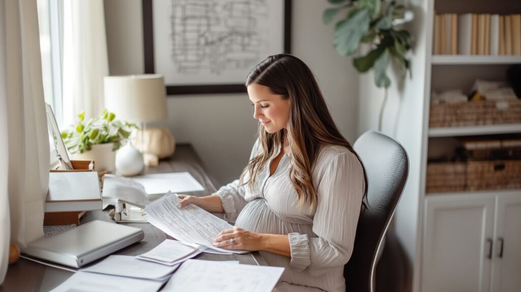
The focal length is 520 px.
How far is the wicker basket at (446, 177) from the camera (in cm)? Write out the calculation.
Opposite edges: (426, 177), (466, 177)
Real size ~ 20.0 cm
Apparent size = 466 - 426 = 40 px
Distance = focal length * real size / apparent size = 520 * 20.0 / 40 = 260.0 cm
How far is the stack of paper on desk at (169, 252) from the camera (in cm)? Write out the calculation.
Opposite edges: (136, 257), (203, 250)
Real size ~ 16.5 cm
Apparent size = sqrt((203 - 136)**2 + (257 - 250)**2) = 67 px
Distance = focal length * real size / apparent size = 520 * 16.5 / 67 = 128.1 cm
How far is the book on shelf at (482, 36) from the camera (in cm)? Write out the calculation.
Opposite edges: (484, 14), (483, 54)
Real size ~ 20.0 cm
Apparent size = sqrt((484 - 483)**2 + (54 - 14)**2) = 40 px
Distance = focal length * real size / apparent size = 520 * 20.0 / 40 = 260.0 cm
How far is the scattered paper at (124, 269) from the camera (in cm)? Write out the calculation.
Opposite edges: (82, 270), (178, 264)
Real size ~ 22.0 cm
Apparent size = sqrt((178 - 82)**2 + (270 - 264)**2) = 96 px
Distance = focal length * real size / apparent size = 520 * 22.0 / 96 = 119.2 cm
